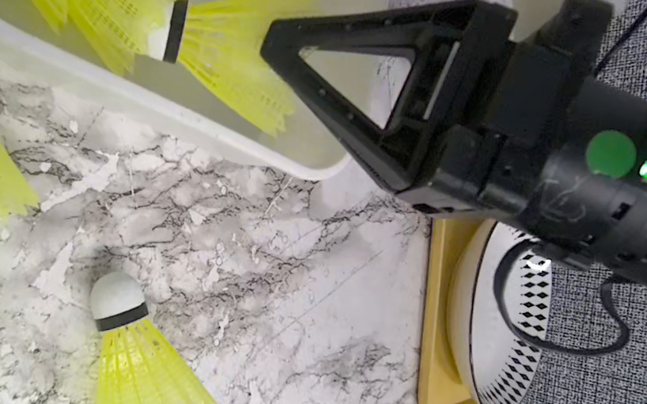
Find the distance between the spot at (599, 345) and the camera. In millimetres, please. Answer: Approx. 743 mm.
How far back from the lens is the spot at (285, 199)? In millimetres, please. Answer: Approx. 361 mm.
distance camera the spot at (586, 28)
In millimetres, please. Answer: Approx. 178 mm.
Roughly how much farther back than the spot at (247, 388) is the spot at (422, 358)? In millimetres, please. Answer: Approx. 181 mm.
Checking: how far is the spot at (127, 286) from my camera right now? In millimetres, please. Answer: Approx. 239 mm.
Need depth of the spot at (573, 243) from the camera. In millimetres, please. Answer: Approx. 209 mm.
